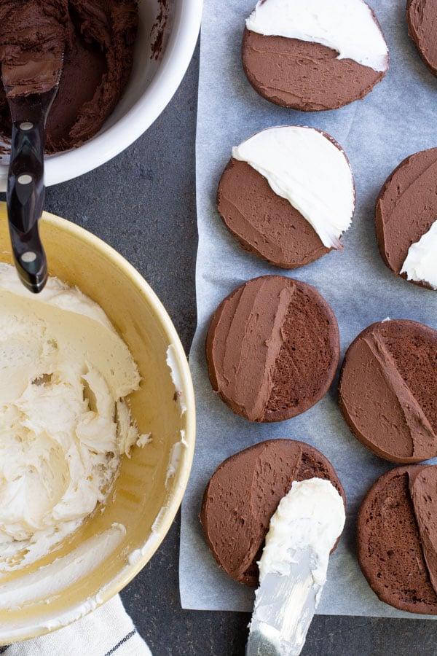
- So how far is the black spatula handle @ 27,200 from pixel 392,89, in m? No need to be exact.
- 0.29 m.
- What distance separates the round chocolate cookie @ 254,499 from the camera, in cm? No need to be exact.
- 59 cm.
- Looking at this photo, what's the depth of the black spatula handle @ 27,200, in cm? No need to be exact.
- 46 cm.
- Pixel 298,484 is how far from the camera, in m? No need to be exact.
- 0.59 m.
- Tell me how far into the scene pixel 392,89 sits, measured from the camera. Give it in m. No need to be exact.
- 0.62 m.
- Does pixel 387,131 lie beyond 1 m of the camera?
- No.
